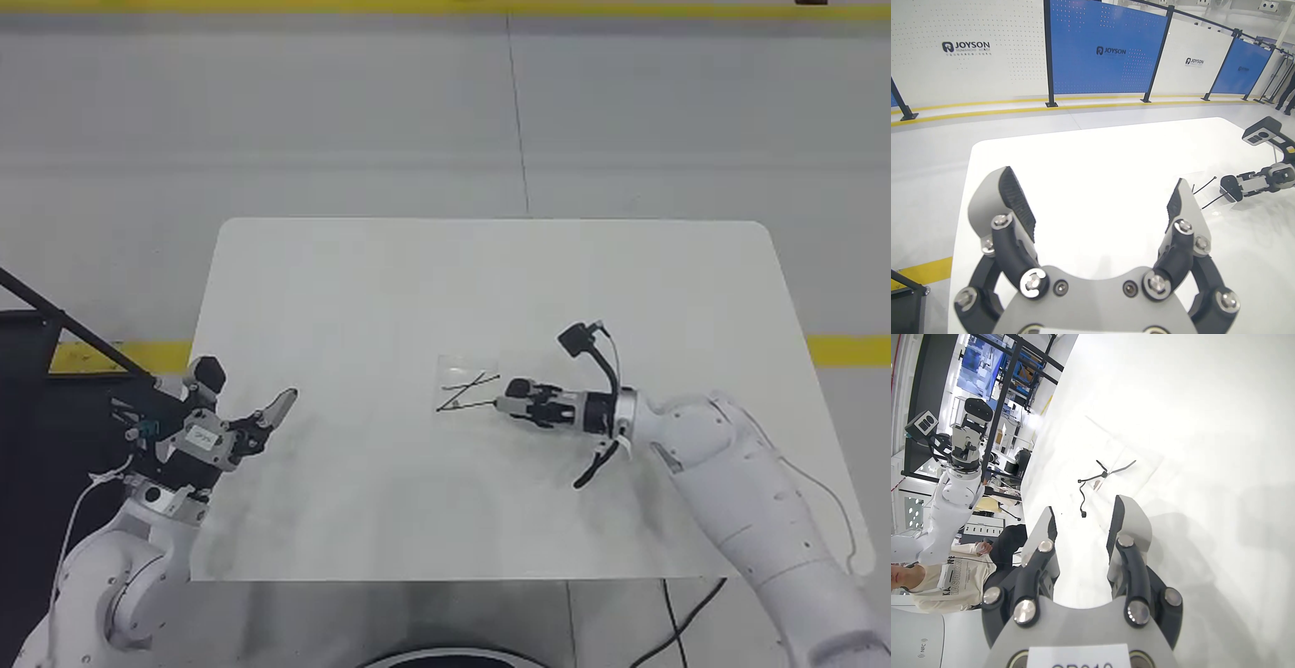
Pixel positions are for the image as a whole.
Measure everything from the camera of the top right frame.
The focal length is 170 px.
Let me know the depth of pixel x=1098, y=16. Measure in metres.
1.64 m
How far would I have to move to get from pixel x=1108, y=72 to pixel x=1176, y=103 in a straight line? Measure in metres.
1.37 m
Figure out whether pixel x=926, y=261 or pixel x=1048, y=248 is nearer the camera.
Pixel x=1048, y=248
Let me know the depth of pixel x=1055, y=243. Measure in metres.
0.26 m
